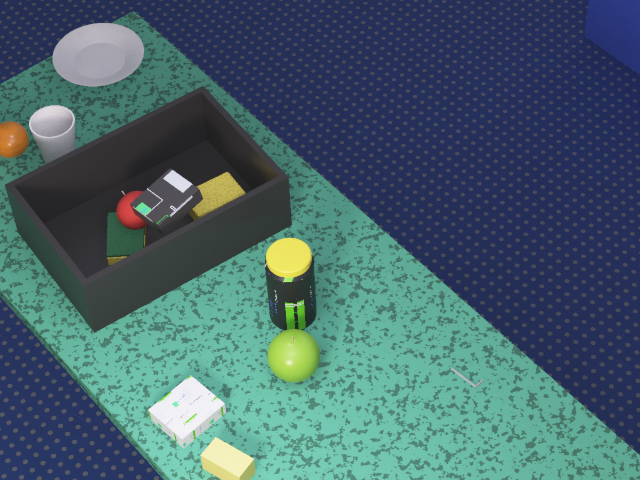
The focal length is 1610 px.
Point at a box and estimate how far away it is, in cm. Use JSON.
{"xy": [187, 411], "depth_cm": 242.0}
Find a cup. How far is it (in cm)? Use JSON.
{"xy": [53, 131], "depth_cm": 278.8}
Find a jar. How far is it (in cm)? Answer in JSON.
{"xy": [290, 284], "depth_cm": 244.4}
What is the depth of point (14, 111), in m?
2.877
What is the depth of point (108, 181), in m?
2.730
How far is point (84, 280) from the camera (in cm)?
246.9
